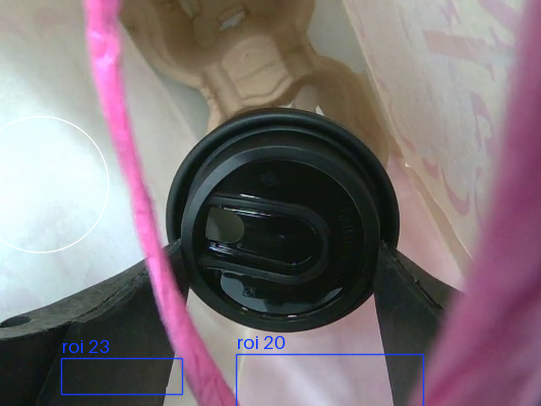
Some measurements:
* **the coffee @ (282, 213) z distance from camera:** 13.2 cm
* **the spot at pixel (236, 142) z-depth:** 13.3 cm
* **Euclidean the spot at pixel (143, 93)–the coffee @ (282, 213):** 17.9 cm
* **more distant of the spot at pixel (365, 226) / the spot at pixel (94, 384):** the spot at pixel (365, 226)
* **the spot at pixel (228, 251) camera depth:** 13.9 cm
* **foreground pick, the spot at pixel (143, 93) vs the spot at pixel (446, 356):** the spot at pixel (446, 356)
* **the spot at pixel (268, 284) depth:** 14.2 cm
